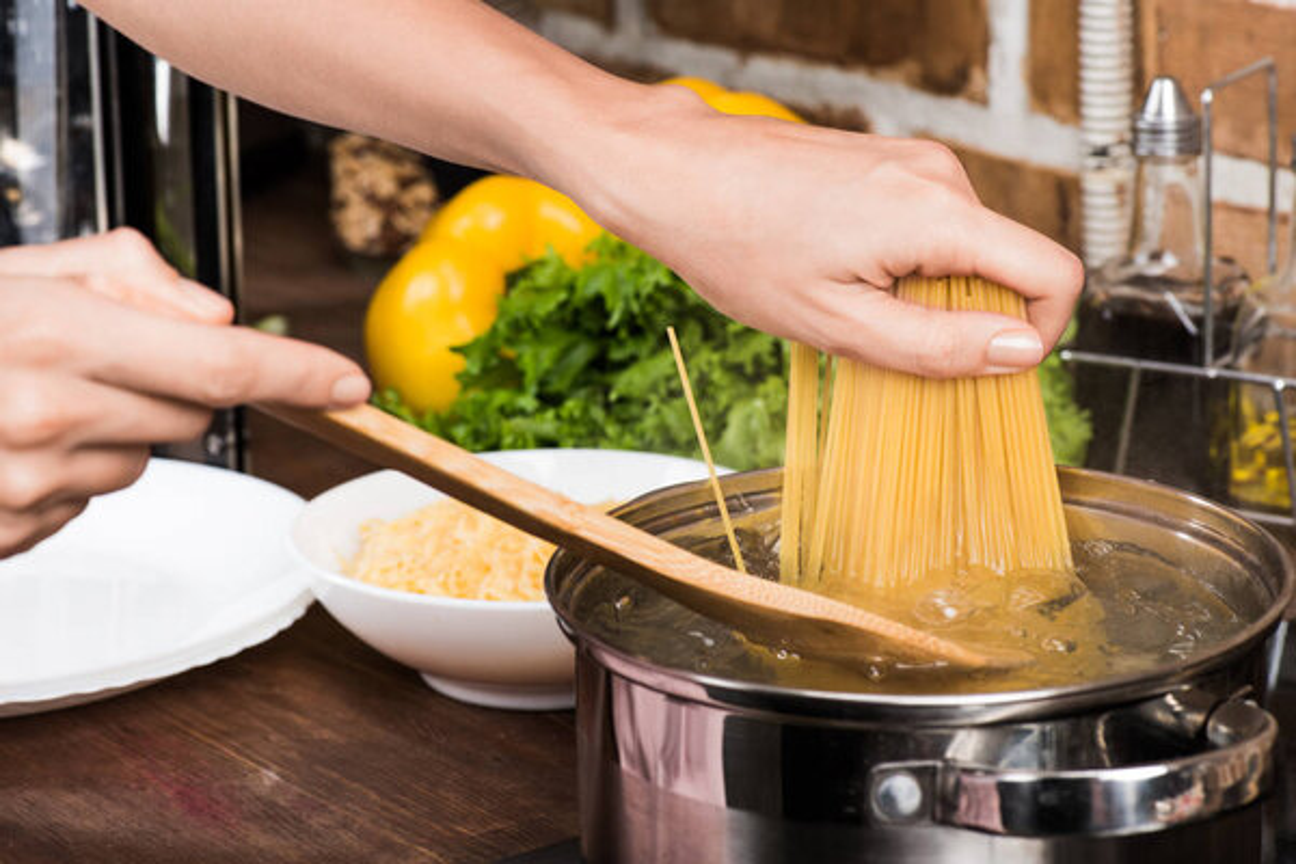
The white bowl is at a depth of 89.4 centimetres.
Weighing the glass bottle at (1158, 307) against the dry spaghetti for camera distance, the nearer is the dry spaghetti.
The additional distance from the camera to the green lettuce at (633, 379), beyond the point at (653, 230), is 27.9 centimetres.
